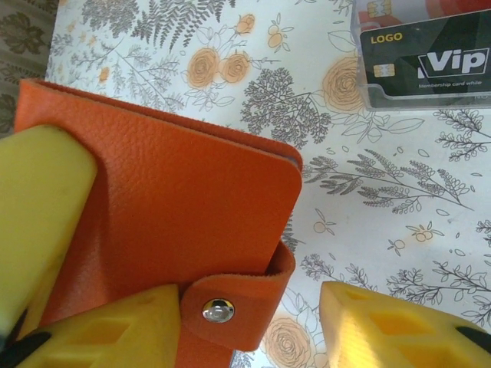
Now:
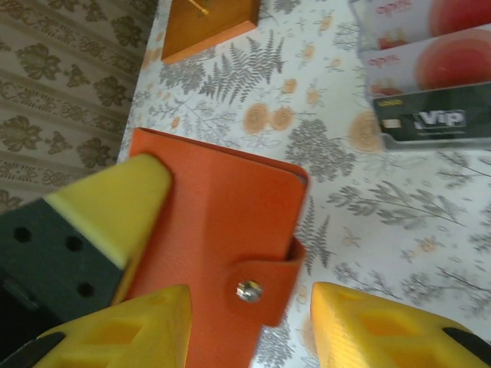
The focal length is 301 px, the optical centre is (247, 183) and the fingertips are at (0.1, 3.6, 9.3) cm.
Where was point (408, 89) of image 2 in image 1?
[413, 16]
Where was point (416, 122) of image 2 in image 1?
[418, 68]
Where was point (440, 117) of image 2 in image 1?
[454, 60]
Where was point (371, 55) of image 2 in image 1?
out of view
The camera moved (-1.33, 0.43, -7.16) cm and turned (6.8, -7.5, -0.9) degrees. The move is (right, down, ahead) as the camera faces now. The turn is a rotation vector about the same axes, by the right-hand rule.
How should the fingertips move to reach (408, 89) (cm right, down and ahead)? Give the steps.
In image 1: (413, 16)
Lens distortion: small
Corrected for the turn = (413, 16) rotated by (-6.8, 7.5, 0.9) degrees = (459, 51)
Disparity in x = 459 - 408 = 51 px
Pixels from centre = 459 - 247 = 212 px
Depth = (focal length * move right - pixels from centre * move ahead) / disparity = (301 * (-1.33) - 212 * (-7.16)) / 51 = (-400.33 - (-1517.92)) / 51 = 1117.59 / 51 = 21.9 cm
Right of the camera ~ 11.8 cm
Down from the camera ~ -7.0 cm
From the fingertips = (right, down, depth) - fingertips = (11.8, -7.0, 21.9) - (0.1, 3.6, 9.3) = (11.7, -10.6, 12.6) cm
If I closed now, would that point be between the fingertips? no
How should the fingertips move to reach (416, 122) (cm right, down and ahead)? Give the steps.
In image 1: (418, 68)
Lens distortion: small
Corrected for the turn = (418, 68) rotated by (-6.8, 7.5, 0.9) degrees = (468, 102)
Disparity in x = 468 - 416 = 52 px
Pixels from centre = 468 - 247 = 221 px
Depth = (focal length * move right - pixels from centre * move ahead) / disparity = (301 * (-1.33) - 221 * (-7.16)) / 52 = (-400.33 - (-1582.36)) / 52 = 1182.03 / 52 = 22.7 cm
Right of the camera ~ 12.9 cm
Down from the camera ~ -4.7 cm
From the fingertips = (right, down, depth) - fingertips = (12.9, -4.7, 22.7) - (0.1, 3.6, 9.3) = (12.8, -8.3, 13.4) cm
If I closed now, would that point be between the fingertips? no
